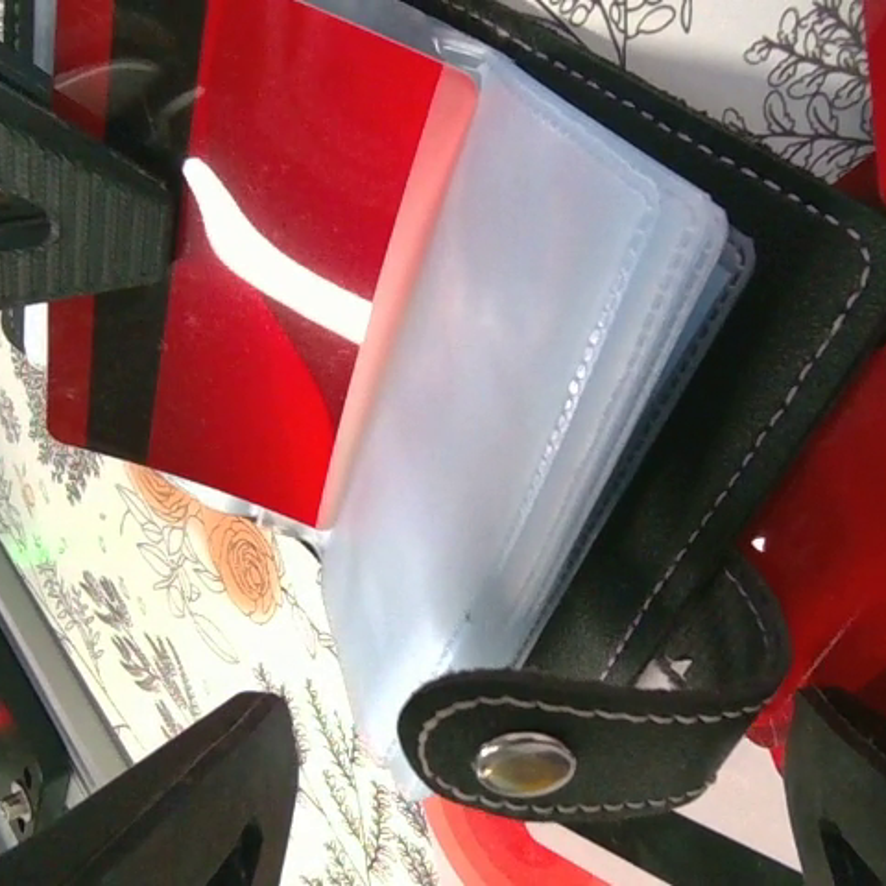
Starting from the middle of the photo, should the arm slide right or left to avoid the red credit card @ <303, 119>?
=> right
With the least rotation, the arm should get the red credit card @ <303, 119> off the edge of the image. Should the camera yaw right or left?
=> right
